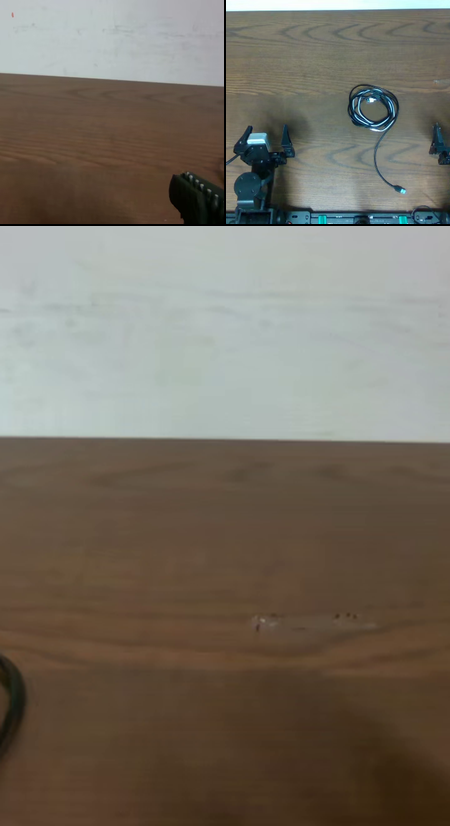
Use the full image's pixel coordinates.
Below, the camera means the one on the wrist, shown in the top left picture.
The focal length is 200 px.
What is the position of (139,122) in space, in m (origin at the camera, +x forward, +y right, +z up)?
(0.447, 0.057, -0.022)

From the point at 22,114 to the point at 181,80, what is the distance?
473 mm

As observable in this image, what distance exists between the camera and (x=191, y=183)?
0.090 metres

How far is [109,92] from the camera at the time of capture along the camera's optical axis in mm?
548

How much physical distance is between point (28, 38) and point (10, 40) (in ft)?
0.170

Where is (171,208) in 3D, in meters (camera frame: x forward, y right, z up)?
(0.281, 0.077, -0.128)

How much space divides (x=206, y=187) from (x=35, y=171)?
0.264 m

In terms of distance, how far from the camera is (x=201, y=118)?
1.634 feet

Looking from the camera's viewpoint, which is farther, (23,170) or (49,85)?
(49,85)

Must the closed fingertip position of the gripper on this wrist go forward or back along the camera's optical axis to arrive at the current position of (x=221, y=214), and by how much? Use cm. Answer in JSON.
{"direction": "back", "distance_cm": 2.2}

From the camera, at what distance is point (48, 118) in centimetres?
41.2

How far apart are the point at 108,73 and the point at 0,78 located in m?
0.316

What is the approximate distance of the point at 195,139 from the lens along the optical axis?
423 millimetres

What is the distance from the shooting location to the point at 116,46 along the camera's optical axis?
57.2 cm

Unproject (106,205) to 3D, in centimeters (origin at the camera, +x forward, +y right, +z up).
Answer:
(26.7, -0.8, -12.3)

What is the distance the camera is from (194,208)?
86 millimetres

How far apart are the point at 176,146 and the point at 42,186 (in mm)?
251

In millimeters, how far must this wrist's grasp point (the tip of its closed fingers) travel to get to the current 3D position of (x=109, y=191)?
208

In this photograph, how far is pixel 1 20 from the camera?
0.496 meters

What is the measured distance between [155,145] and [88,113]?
0.155 m

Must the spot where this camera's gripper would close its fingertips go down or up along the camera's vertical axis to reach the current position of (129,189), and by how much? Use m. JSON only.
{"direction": "down", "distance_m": 0.077}

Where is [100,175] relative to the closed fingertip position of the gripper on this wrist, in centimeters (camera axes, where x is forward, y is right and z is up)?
(21.2, -0.2, -6.2)

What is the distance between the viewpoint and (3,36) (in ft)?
1.697

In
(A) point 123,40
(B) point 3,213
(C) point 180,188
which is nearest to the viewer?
(C) point 180,188

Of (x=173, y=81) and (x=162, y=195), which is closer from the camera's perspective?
(x=162, y=195)

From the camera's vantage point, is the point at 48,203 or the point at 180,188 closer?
the point at 180,188

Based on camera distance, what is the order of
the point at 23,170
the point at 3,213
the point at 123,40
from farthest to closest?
the point at 123,40, the point at 23,170, the point at 3,213
